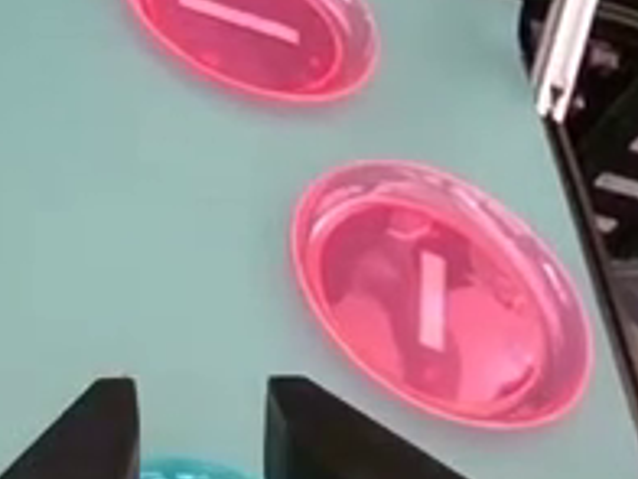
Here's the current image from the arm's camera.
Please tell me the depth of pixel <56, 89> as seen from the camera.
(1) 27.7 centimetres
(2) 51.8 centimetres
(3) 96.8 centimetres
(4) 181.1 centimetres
2
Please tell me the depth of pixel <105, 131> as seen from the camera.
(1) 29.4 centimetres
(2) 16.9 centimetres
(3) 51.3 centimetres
3
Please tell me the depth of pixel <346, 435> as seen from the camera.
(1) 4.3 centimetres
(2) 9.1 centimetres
2
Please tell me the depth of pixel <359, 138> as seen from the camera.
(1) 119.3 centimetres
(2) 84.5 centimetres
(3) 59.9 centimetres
3
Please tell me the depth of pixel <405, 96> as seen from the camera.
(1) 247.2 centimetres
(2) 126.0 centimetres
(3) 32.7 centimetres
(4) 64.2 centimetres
4
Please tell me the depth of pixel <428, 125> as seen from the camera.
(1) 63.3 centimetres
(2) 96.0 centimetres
1
